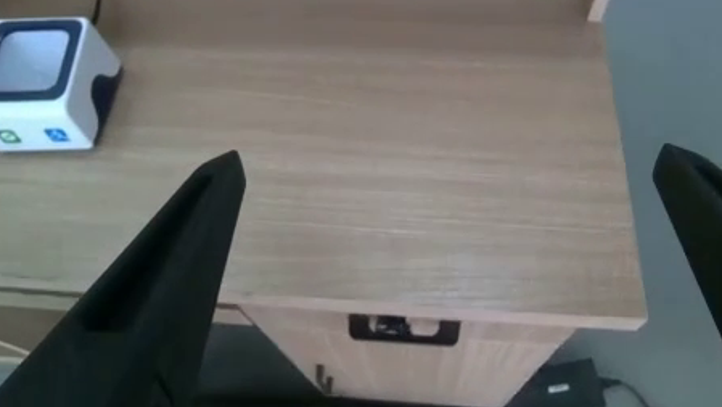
Of point (451,319) and point (518,71), nearest the camera position is point (451,319).
Depth-wise, point (28,7) exceeds point (52,61) by 5.3 in.
From the lens, point (246,76) is about 21.5 in away.
Point (404,44) is at a depth of 21.7 in.
From where the picture was taken, point (57,53) is about 19.5 in away.
Straight-line distance, point (451,319) to point (52,61): 16.6 in.
